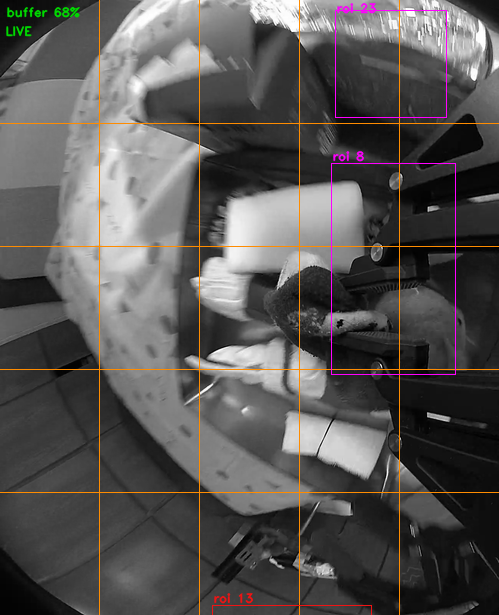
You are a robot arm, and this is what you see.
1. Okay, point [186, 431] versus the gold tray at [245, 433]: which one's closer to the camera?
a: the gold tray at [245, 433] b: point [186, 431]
a: the gold tray at [245, 433]
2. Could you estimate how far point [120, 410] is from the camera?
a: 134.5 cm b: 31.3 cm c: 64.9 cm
c: 64.9 cm
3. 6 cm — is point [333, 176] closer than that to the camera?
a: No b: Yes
a: No
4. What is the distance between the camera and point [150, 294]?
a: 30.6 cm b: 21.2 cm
a: 30.6 cm
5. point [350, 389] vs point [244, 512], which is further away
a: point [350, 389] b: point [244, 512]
b: point [244, 512]
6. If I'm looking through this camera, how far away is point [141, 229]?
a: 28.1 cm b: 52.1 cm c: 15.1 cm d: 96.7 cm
a: 28.1 cm
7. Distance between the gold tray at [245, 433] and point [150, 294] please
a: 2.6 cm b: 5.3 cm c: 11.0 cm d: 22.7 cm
d: 22.7 cm
